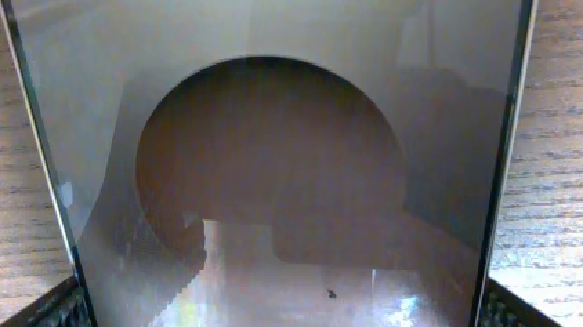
Distance and direction, both horizontal and vertical, from the gripper's aim to the phone at pixel [268, 42]? Measure in millimeters. Roughly is fine.
Slide 3 millimeters to the left and 56 millimeters up.

